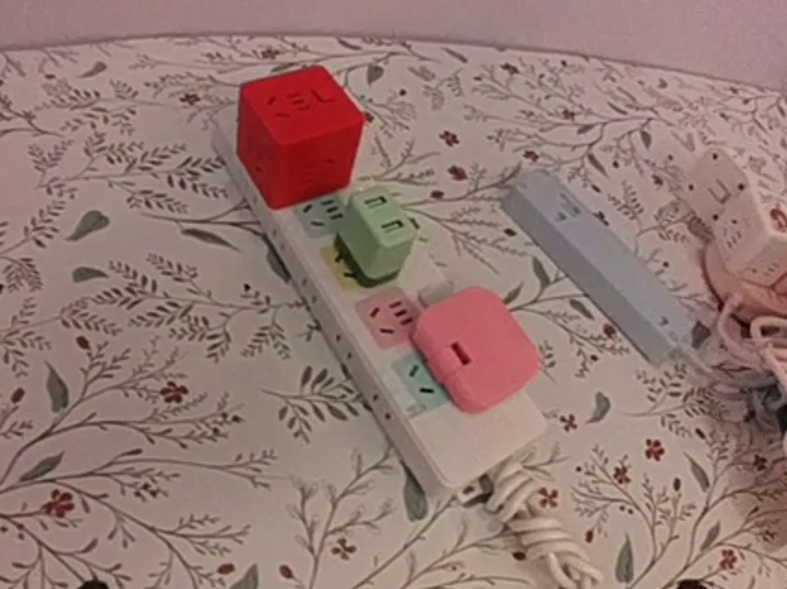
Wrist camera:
Horizontal direction for moving the dark green socket cube at (377,231) to the light blue power strip? (left/right)
Right.
Do you think the dark green socket cube at (377,231) is too wide for the gripper fingers if they open to 2 cm? Reply YES or NO.
YES.
